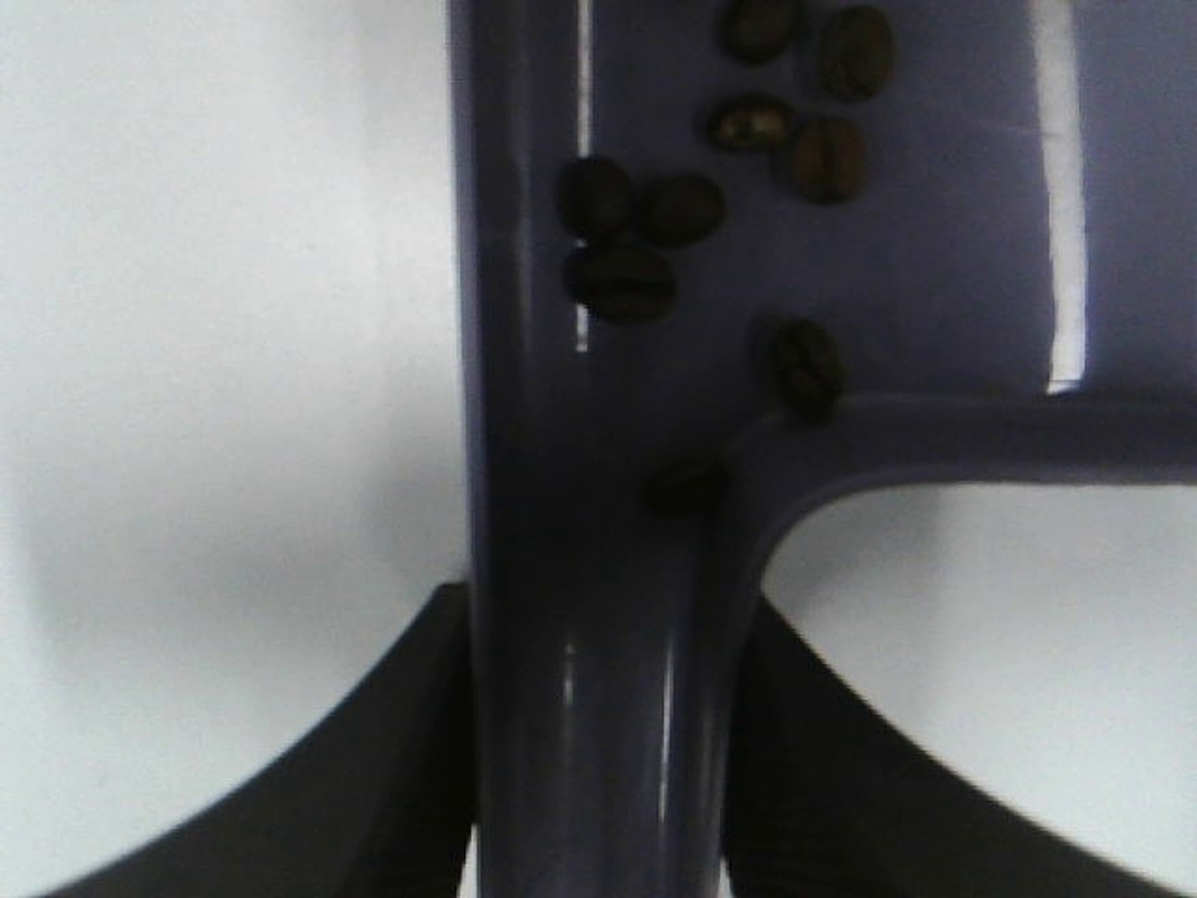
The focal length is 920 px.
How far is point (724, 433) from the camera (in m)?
0.135
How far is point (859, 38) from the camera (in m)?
0.115
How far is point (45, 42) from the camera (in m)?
0.116
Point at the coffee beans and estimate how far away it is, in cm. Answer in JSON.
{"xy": [685, 212], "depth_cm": 12.2}
